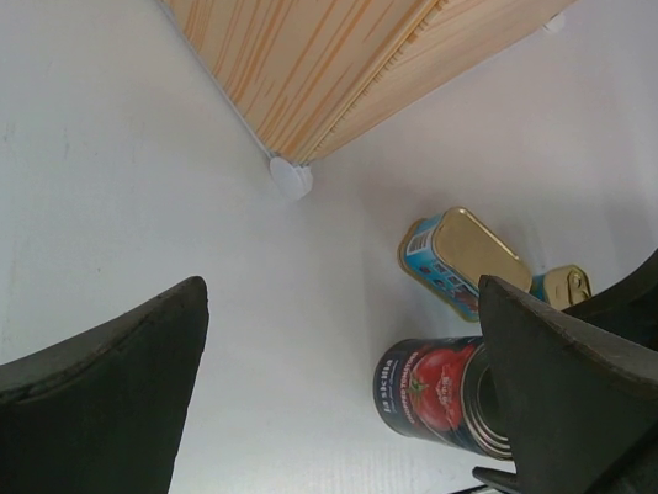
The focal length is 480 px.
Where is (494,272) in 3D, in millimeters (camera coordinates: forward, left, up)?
(371, -130, -20)

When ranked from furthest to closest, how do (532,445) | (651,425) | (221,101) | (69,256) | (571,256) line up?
(571,256), (221,101), (69,256), (532,445), (651,425)

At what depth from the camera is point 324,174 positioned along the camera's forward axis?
15.26 inches

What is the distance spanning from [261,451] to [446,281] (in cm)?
18.2

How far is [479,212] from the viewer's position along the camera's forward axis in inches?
17.41

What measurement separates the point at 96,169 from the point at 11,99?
0.067 metres

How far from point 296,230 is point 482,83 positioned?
26.2cm

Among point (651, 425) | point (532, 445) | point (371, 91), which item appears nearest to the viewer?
point (651, 425)

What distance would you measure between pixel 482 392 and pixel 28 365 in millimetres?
244

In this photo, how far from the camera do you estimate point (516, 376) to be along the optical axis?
115mm

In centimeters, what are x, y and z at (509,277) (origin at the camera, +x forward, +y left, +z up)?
(37.6, -14.4, -2.4)

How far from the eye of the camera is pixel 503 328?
4.93 inches

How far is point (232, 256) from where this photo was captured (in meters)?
0.346

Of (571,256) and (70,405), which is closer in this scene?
(70,405)

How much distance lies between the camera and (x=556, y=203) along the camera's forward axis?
48.4 cm

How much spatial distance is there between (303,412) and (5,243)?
219mm

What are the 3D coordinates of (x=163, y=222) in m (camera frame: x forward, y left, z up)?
(0.333, 0.113, 0.017)

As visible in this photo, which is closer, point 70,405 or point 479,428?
point 70,405

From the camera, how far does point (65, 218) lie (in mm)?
310

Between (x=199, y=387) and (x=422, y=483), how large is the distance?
0.185m

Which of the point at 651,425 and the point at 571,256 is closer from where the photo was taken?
the point at 651,425

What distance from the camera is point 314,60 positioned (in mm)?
262

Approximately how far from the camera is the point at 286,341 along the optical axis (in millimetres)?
349
